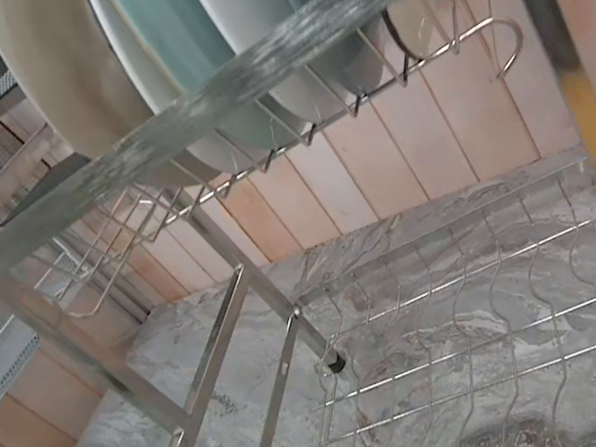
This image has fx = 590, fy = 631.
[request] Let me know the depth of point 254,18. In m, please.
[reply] 0.189 m
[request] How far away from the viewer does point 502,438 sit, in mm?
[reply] 413 mm
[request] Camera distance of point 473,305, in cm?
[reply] 52.9 cm
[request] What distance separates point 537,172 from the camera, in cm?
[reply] 59.6 cm
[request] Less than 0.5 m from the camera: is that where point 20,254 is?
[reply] yes
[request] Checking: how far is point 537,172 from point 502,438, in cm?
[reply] 29.1 cm
